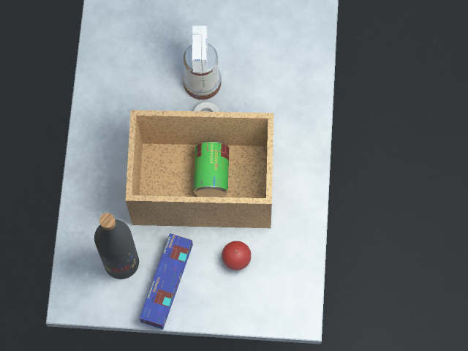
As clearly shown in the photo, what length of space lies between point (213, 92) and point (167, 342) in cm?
90.0

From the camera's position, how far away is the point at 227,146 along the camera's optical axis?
293.9cm

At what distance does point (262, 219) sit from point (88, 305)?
1.352 feet

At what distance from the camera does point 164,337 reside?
11.954 feet

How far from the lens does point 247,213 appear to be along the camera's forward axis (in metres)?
2.835

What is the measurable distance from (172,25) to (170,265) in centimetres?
57.7

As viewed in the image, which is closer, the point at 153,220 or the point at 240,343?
the point at 153,220

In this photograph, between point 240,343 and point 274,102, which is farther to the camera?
point 240,343

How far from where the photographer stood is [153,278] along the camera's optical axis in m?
2.860

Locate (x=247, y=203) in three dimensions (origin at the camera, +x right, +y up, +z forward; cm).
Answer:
(2.8, -5.8, 277.5)

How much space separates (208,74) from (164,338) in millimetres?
984

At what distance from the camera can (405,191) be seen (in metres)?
3.769

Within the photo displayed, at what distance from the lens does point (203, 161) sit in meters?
2.908

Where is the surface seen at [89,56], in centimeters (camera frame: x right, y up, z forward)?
(-32.7, 26.9, 307.3)

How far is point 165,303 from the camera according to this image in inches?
111.92

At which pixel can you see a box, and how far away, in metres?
[199, 48], 2.842 metres

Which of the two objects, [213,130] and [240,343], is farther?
[240,343]

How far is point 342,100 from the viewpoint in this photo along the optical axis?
3863 millimetres
